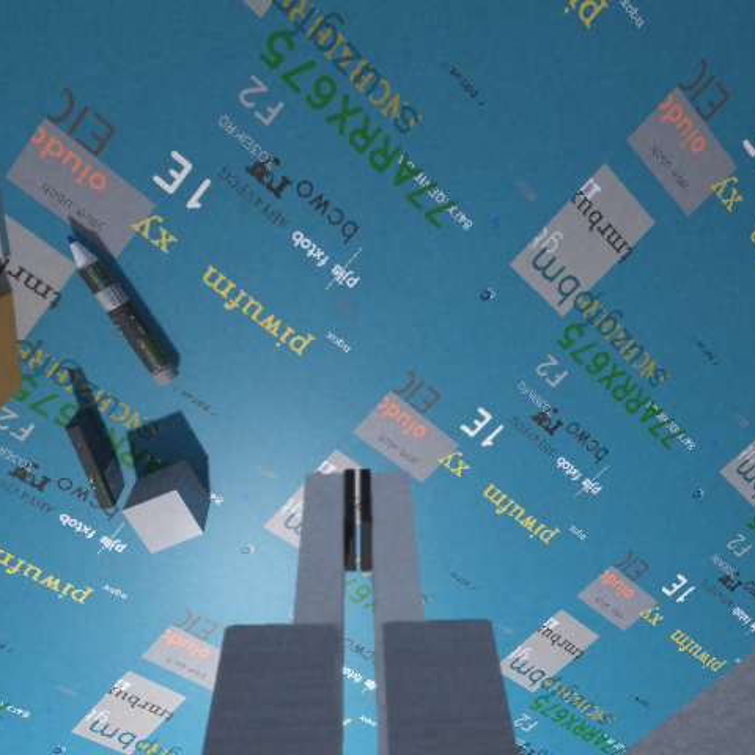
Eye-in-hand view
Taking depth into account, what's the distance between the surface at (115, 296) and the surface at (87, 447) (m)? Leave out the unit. 0.093
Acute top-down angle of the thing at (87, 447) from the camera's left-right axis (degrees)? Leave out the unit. 80
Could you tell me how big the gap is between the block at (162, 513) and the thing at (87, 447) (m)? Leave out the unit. 0.008
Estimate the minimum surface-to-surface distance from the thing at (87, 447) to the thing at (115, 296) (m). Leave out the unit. 0.046
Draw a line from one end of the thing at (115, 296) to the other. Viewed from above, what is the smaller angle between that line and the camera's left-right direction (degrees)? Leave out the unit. 64
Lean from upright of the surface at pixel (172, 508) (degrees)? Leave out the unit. 90
